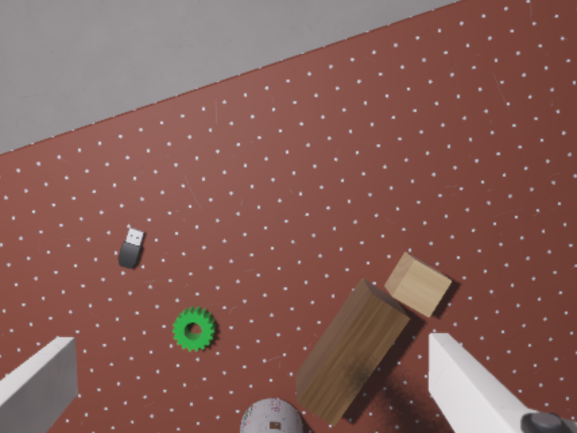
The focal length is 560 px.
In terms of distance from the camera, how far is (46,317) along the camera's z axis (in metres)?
0.471

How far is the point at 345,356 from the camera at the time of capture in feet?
1.390

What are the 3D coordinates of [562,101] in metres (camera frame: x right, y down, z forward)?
(0.220, -0.093, 0.455)

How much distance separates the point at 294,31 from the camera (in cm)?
103.6

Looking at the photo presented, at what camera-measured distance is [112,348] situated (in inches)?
18.72

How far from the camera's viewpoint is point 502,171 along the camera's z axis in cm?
46.1

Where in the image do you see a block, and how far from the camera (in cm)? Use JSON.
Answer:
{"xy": [349, 351], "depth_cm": 42.3}

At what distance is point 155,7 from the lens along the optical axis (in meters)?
1.027

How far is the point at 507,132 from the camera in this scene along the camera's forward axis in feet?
1.500

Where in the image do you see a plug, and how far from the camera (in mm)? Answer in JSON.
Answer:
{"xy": [131, 248], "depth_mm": 456}

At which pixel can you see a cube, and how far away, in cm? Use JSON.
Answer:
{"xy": [417, 283], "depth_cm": 43.7}

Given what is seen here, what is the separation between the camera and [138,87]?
3.426 feet

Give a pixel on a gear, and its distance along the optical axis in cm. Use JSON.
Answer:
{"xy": [188, 335], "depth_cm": 46.5}
